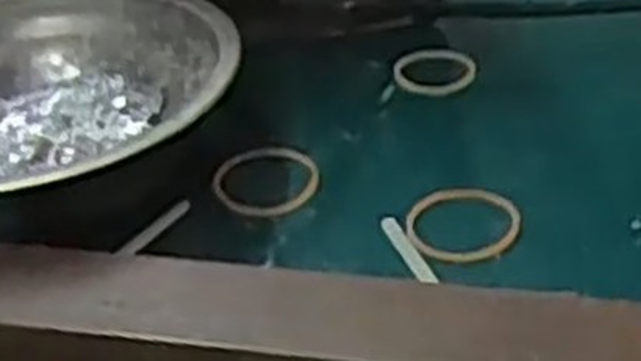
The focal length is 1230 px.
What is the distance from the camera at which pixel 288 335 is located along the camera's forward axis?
0.292 m

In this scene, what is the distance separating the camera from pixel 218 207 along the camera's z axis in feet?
1.224

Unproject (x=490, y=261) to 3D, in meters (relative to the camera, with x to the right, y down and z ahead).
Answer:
(0.047, 0.023, 0.339)

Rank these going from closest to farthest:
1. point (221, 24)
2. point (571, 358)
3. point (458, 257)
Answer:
point (571, 358) → point (458, 257) → point (221, 24)

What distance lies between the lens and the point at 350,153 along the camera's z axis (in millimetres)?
392

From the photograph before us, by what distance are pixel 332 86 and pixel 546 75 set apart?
0.239 feet

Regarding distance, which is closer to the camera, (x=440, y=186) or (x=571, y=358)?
(x=571, y=358)

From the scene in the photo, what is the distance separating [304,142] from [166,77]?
0.055 meters

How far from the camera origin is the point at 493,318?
288 mm

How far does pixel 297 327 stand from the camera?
295mm

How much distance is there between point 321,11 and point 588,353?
0.195 metres

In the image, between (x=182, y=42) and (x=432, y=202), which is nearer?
(x=432, y=202)

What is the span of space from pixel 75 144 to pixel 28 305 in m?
0.090

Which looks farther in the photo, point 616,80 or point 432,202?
point 616,80

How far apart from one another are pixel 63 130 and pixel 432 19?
0.136m

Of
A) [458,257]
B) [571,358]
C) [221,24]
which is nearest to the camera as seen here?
[571,358]

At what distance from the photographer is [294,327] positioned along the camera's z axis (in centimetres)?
29.5

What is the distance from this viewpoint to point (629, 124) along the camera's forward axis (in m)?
0.386

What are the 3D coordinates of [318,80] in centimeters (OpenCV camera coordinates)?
(-0.1, -3.4, 42.4)

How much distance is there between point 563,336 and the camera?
28.1 centimetres

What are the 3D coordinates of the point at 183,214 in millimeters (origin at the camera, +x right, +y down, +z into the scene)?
(-41, 10, 370)

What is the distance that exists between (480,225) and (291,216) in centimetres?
5.6

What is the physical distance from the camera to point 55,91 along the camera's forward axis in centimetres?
42.3
